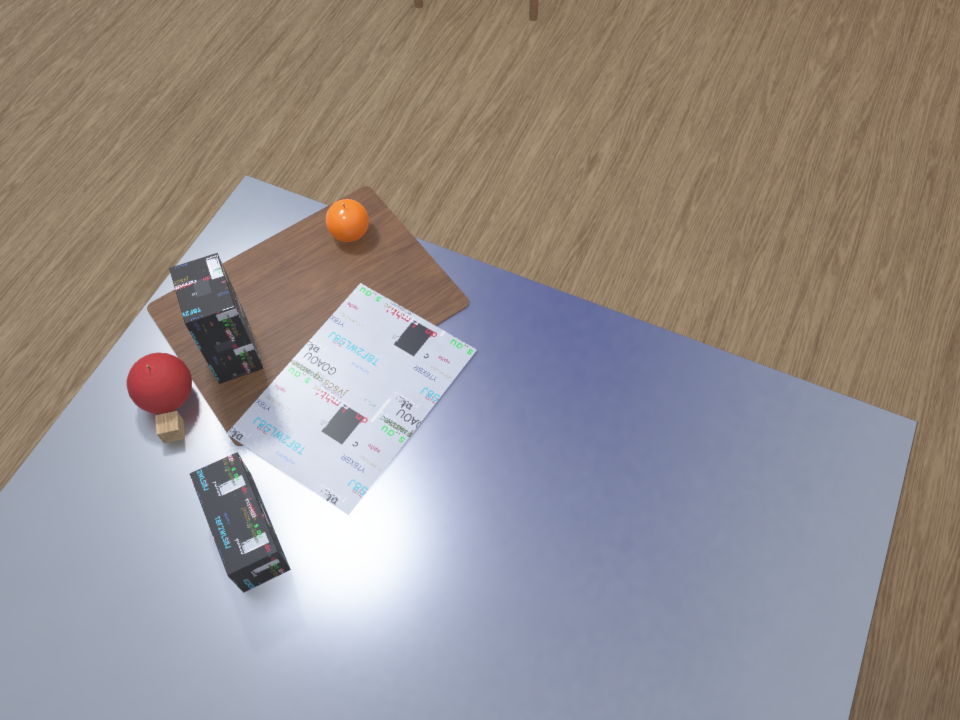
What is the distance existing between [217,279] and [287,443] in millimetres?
236

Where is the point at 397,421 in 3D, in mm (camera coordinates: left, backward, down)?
(113, -1176, 84)

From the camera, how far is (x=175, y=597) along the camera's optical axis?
41.85 inches

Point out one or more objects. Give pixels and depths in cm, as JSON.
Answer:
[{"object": "cube", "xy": [170, 427], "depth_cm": 114.6}]

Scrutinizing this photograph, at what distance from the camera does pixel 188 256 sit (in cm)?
132.1

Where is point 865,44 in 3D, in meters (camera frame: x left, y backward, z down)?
(-1.220, -2.729, -0.998)

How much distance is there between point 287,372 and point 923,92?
7.549 ft

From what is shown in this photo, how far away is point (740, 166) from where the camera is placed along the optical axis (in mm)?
2482

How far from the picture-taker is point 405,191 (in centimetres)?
244.7

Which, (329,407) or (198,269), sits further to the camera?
(329,407)

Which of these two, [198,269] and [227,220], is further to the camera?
[227,220]

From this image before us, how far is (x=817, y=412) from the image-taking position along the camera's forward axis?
1.18m

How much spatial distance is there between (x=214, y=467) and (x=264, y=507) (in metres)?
0.09

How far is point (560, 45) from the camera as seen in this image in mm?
2739

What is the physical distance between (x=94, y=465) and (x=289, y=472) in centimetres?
26.3

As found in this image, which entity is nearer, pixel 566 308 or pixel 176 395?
pixel 176 395

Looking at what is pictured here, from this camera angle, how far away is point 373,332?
4.092 feet

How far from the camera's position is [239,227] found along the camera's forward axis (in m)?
1.35
